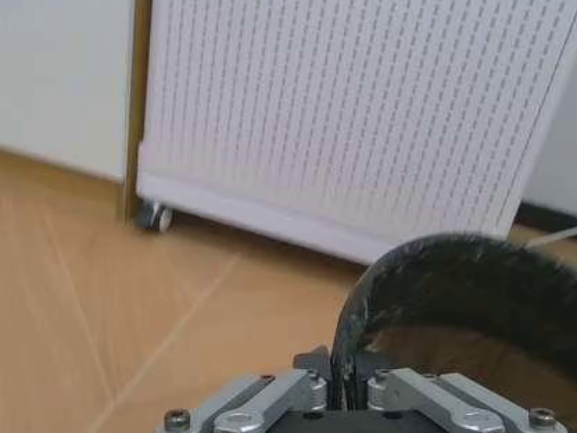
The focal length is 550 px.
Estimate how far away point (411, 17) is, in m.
0.637
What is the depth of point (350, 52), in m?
0.668
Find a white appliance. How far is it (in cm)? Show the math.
Position in the image: (361, 56)
Opposite edges: (150, 79), (563, 79)
Apparent size = 563 − 150 = 413 px
True size ≈ 52.6 cm
Depth = focal length × true size / apparent size = 550 × 52.6 / 413 = 70.0 cm
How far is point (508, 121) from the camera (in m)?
0.660
